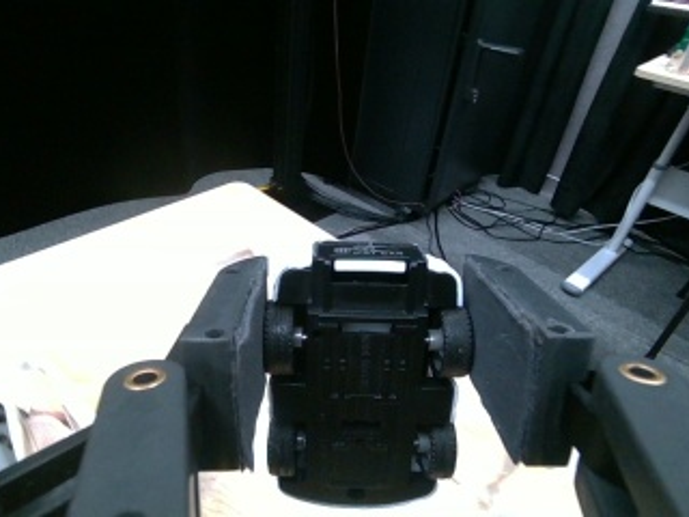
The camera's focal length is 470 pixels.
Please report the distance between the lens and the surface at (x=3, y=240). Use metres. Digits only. 1.51
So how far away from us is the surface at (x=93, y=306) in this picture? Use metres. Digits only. 0.48
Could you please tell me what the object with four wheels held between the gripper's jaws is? It is a toy car, seen from its underside.
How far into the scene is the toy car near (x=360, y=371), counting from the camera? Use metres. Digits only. 0.10
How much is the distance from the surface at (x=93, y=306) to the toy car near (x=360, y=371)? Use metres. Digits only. 0.47
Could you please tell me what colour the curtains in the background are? The curtains are black.
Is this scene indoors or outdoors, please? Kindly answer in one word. Indoors
